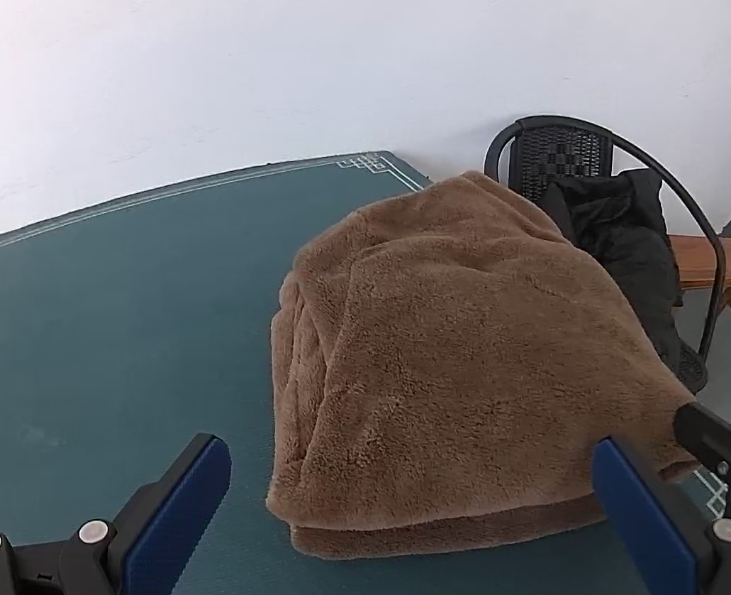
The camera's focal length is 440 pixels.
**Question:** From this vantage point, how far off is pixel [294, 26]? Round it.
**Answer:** 0.53 m

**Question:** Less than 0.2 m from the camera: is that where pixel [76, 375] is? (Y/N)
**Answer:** N

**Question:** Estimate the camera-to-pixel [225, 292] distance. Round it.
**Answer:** 0.39 m

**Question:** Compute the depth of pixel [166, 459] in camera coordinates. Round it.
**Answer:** 0.25 m

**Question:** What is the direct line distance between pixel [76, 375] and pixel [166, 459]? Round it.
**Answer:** 0.13 m

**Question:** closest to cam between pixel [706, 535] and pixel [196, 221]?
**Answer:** Pixel [706, 535]

